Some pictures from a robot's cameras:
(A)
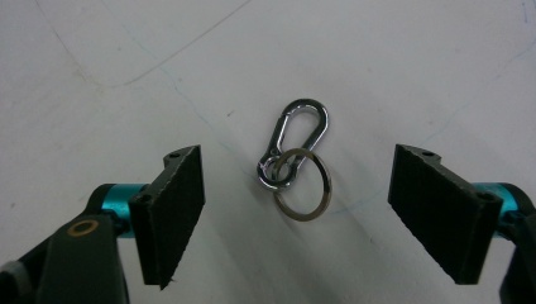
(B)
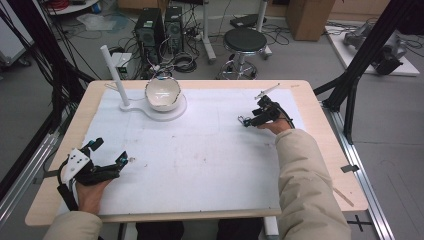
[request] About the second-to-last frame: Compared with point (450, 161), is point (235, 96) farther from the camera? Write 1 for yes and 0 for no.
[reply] 1
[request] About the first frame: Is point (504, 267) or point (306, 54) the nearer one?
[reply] point (504, 267)
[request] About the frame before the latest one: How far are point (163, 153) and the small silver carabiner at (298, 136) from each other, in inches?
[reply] about 2.6 inches
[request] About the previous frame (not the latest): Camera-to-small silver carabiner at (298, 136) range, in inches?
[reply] about 5.0 inches
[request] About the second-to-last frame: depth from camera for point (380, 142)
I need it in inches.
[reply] about 4.8 inches
